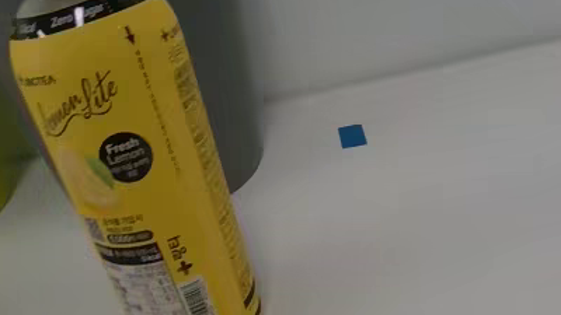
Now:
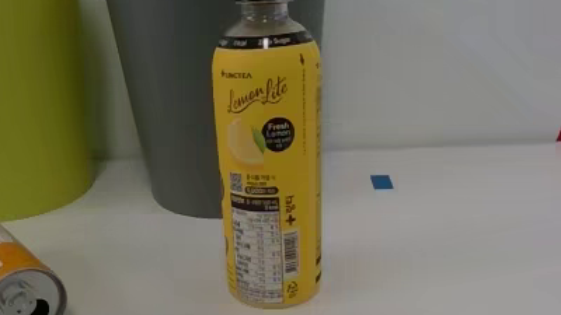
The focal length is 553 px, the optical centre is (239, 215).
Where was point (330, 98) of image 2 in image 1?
[278, 35]
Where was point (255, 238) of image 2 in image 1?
[144, 298]
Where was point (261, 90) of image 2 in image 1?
[77, 98]
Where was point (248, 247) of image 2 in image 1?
[140, 308]
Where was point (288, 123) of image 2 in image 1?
[136, 139]
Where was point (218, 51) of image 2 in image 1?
[12, 44]
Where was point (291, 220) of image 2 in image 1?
[185, 268]
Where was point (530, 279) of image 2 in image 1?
[553, 270]
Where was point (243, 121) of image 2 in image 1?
[69, 146]
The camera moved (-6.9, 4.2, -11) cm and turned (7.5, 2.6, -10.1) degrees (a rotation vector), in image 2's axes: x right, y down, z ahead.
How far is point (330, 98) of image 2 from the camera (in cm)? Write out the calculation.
In image 1: (278, 35)
Lens distortion: small
With the camera's turn undone = (278, 35) rotated by (-7.5, -2.6, 10.1) degrees = (276, 119)
Disparity in x = 276 - 330 = -54 px
Pixels from centre = 276 - 239 = 37 px
Depth = (focal length · move right - pixels from centre · move ahead) / disparity = (553 · (-6.9) - 37 · (-11)) / (-54) = (-3815.7 - (-407)) / (-54) = -3408.7 / (-54) = 63.1 cm
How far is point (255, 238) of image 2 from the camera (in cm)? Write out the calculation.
In image 1: (144, 298)
Lens distortion: small
With the camera's turn undone = (144, 298) rotated by (-7.5, -2.6, 10.1) degrees = (95, 354)
Disparity in x = 95 - 255 = -160 px
Pixels from centre = 95 - 239 = -144 px
Depth = (focal length · move right - pixels from centre · move ahead) / disparity = (553 · (-6.9) - (-144) · (-11)) / (-160) = (-3815.7 - 1584) / (-160) = -5399.7 / (-160) = 33.7 cm
